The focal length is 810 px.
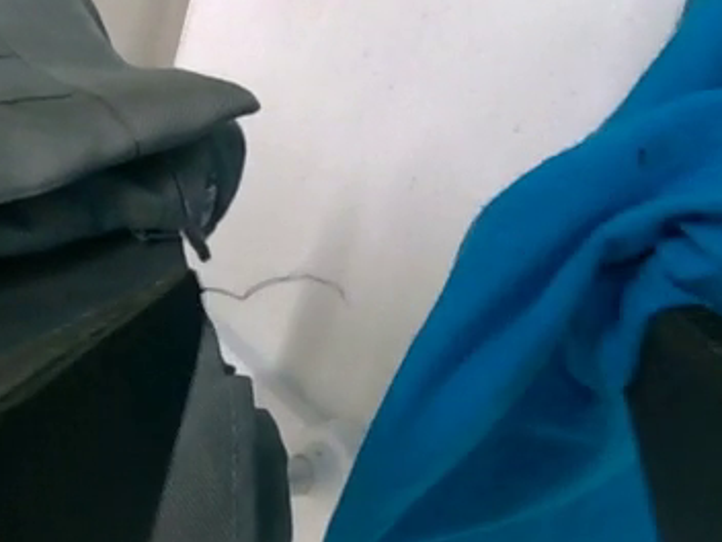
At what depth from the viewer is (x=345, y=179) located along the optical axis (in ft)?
1.827

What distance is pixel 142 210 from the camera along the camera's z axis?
0.242m

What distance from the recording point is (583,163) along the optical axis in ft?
0.405

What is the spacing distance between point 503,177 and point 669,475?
14.67 inches

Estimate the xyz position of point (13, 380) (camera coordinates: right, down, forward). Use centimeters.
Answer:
(-4.0, 1.2, 9.7)

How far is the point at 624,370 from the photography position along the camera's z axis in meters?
0.133

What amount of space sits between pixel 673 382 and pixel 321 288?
467 mm

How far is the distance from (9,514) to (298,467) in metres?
0.435

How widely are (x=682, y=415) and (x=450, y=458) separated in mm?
44

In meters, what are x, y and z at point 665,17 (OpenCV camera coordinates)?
(0.163, -0.136, 0.408)

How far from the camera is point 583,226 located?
124mm

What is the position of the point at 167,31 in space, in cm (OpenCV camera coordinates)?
(-16.6, -20.6, 69.1)

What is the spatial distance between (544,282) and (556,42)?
1.175ft

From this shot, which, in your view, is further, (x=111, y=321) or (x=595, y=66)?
(x=595, y=66)

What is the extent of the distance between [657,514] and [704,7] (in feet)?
0.260

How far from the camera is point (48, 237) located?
223 millimetres

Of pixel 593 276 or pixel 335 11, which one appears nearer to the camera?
pixel 593 276

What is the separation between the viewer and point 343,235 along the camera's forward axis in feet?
1.833

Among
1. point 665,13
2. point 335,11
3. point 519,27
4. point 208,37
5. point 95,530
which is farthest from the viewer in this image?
point 208,37

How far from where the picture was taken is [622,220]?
12.0 cm

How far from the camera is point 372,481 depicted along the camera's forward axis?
150 millimetres

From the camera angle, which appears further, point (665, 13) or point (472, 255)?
point (665, 13)

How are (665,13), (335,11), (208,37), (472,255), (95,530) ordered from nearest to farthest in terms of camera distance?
(95,530), (472,255), (665,13), (335,11), (208,37)
